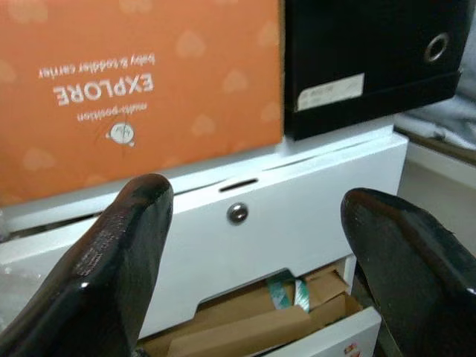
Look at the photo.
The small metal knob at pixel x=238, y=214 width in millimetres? 24 millimetres
